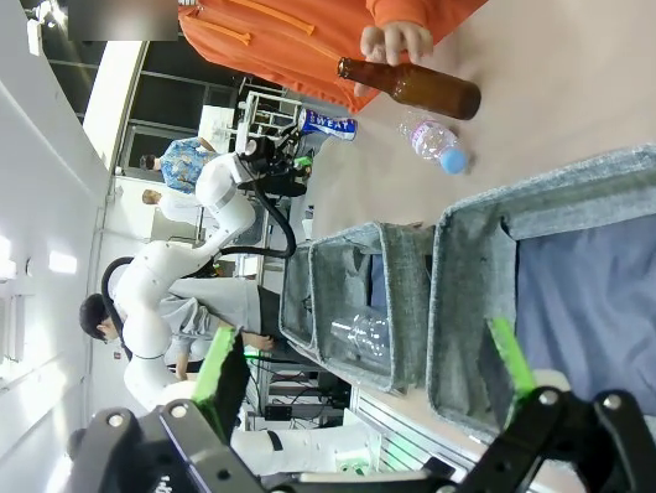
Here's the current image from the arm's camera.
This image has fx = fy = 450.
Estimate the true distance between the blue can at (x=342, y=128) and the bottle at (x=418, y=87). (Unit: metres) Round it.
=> about 0.51 meters
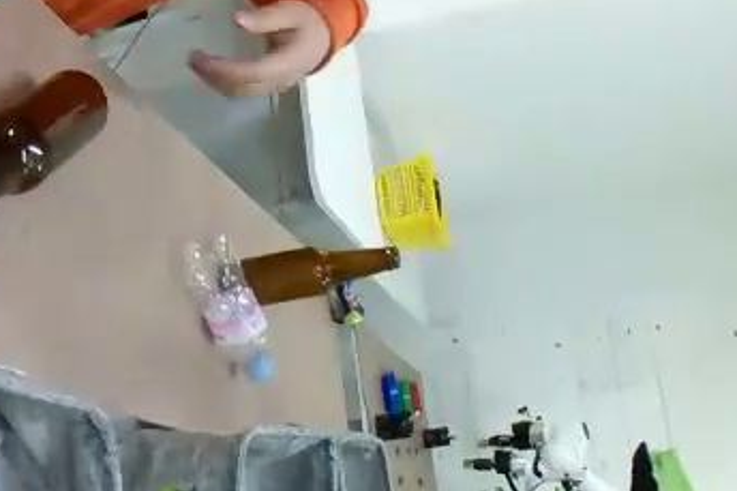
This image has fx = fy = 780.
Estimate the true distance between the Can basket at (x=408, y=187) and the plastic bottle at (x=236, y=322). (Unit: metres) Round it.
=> about 1.70 meters
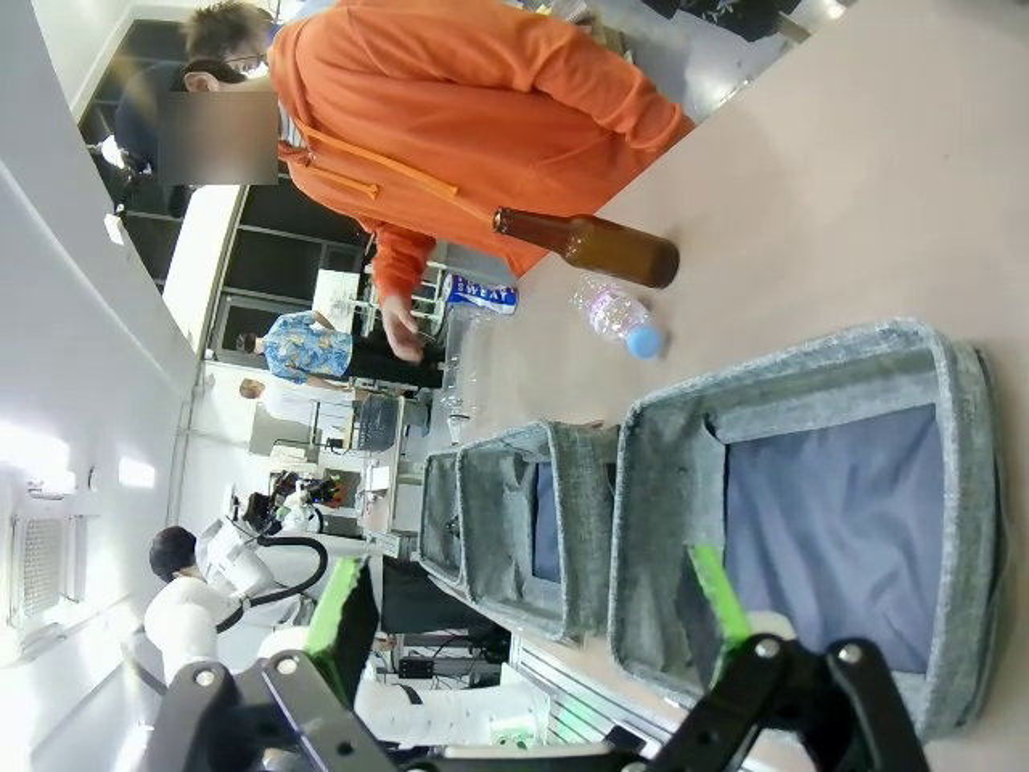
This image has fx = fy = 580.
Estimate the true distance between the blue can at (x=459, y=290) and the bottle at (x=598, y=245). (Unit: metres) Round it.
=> about 0.52 meters
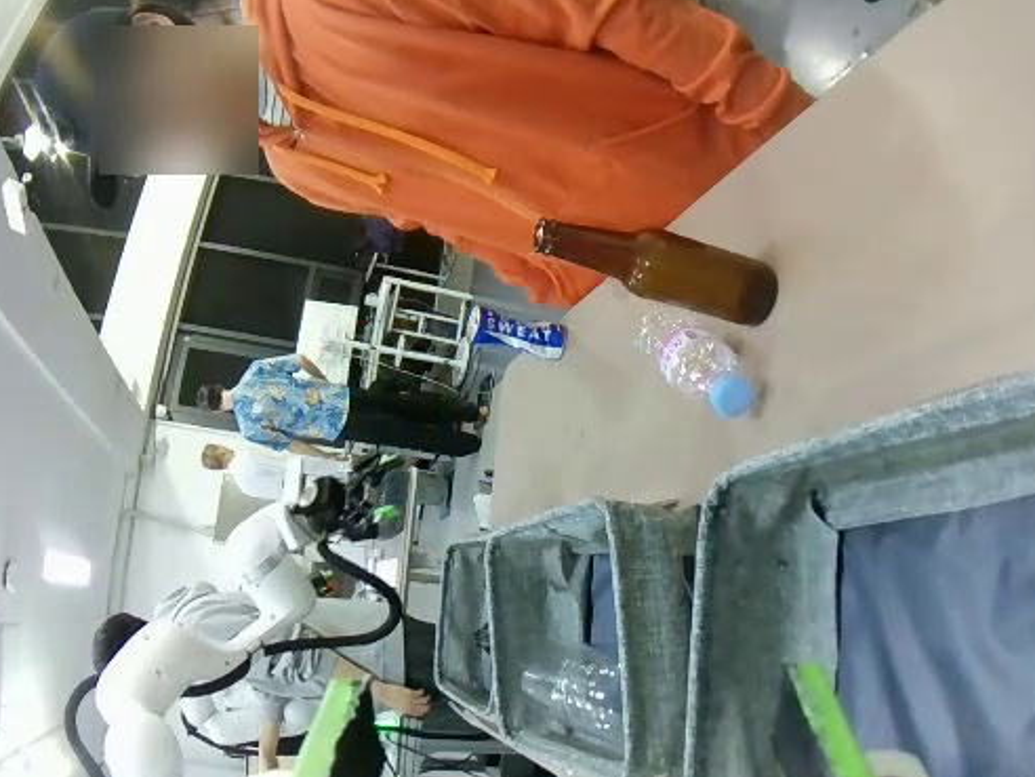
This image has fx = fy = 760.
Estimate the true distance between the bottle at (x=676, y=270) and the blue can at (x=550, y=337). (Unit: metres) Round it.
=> about 0.50 meters
